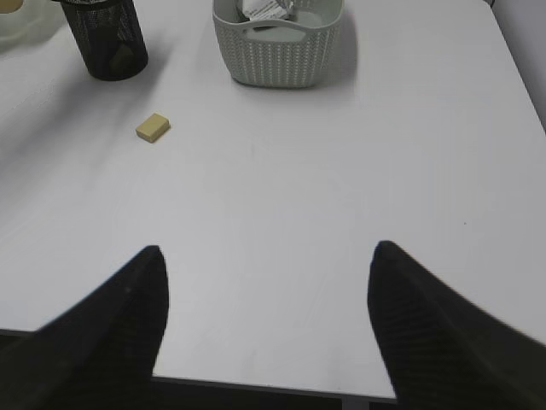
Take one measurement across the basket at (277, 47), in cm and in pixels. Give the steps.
Real size ≈ 13.3 cm
Opposite edges: (218, 44), (334, 44)
Apparent size = 334 - 218 = 116 px
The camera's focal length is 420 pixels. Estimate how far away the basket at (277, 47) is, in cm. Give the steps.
Distance = focal length × real size / apparent size = 420 × 13.3 / 116 = 48.2 cm
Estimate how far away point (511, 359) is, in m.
0.067
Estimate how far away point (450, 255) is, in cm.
37.8
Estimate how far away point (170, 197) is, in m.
0.419
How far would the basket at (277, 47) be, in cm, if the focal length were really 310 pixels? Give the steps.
Distance = focal length × real size / apparent size = 310 × 13.3 / 116 = 35.5 cm
